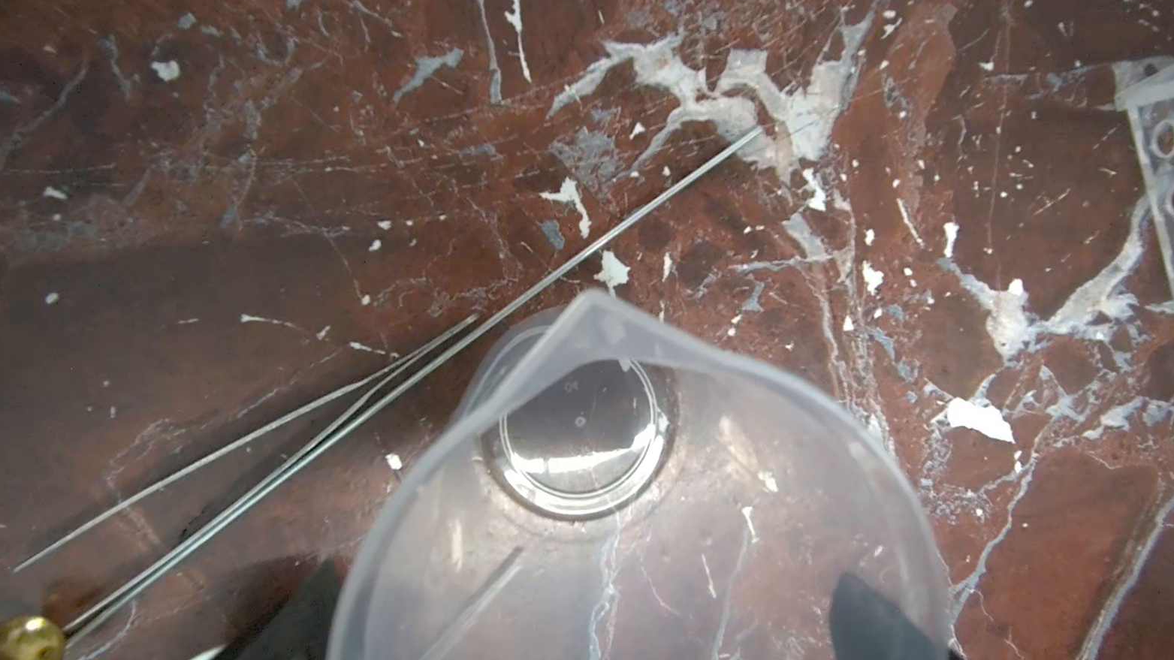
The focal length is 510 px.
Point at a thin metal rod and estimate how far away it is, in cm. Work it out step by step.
Position in the image: (158, 485)
Opposite edges: (23, 560), (436, 340)
Apparent span = √((436 − 23)² + (560 − 340)²) = 468 px
Real span ≈ 12.9 cm
Distance = focal length × real span / apparent span = 510 × 12.9 / 468 = 14.1 cm
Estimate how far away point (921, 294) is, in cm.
16.1
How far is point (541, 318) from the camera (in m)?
0.149
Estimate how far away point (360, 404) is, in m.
0.146
